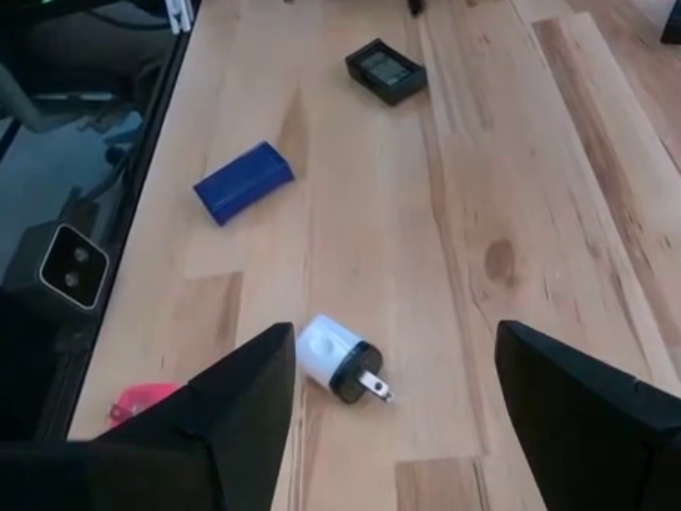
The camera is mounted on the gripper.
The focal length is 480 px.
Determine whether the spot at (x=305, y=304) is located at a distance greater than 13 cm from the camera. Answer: Yes.
